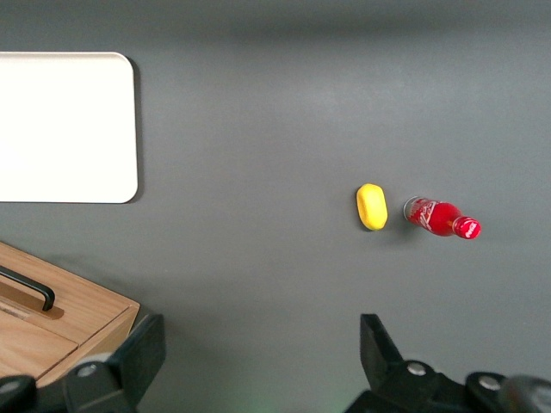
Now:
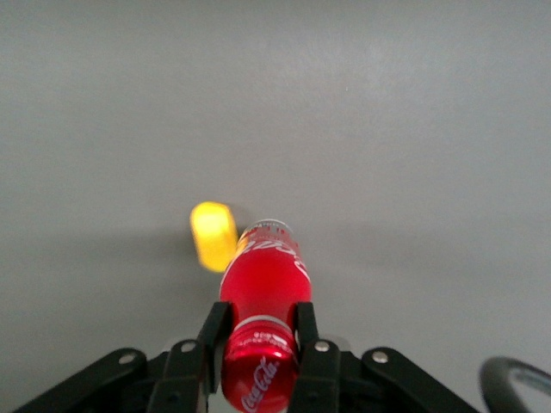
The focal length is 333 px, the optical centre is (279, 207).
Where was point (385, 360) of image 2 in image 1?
on the gripper
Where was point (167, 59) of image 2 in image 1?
[342, 99]
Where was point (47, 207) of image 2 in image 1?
[262, 192]
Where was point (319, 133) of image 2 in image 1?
[436, 141]
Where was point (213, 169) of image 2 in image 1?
[367, 165]
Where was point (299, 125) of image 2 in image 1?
[423, 136]
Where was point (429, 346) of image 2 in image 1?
[512, 288]
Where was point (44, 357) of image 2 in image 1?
[250, 293]
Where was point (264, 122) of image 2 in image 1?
[401, 135]
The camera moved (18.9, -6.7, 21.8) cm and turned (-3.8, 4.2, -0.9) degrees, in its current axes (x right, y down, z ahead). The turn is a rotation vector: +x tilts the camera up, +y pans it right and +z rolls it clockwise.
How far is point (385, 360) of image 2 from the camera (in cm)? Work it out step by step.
Match in image 1: it moves with the camera, so can't triangulate
Depth: about 9.8 cm
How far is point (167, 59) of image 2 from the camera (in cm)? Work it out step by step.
Match in image 1: (342, 99)
Lens distortion: small
Without the rotation = (342, 99) rotated by (3.8, -4.2, 0.9) degrees = (320, 76)
Disparity in x = 320 - 167 = 153 px
Pixels from centre = 320 - 279 = 41 px
Depth = (focal length * move right - pixels from centre * move ahead) / disparity = (333 * 18.9 - 41 * 21.8) / 153 = (6293.7 - 893.8) / 153 = 5399.9 / 153 = 35.3 cm
